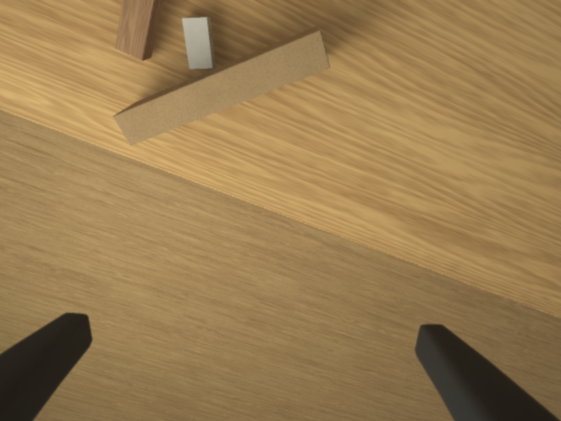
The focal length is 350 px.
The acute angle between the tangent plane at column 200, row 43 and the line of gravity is 90°.
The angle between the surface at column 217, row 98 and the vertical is 90°.
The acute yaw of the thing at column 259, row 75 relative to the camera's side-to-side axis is 20°.
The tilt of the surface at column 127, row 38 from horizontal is 0°.
